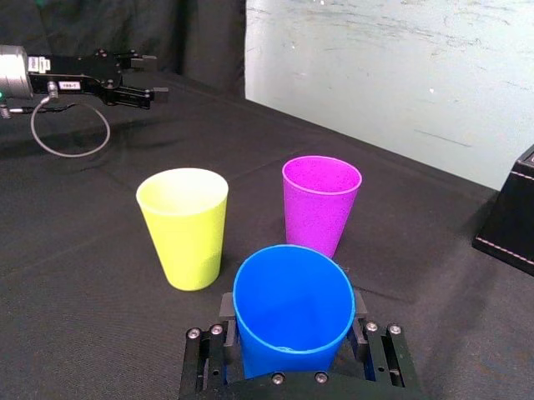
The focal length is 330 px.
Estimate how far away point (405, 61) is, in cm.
69.1
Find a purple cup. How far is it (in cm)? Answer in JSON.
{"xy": [321, 185], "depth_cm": 30.5}
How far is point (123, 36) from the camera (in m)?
0.785
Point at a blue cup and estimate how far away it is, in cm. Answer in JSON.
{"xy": [294, 296], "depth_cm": 18.7}
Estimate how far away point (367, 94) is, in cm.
78.1
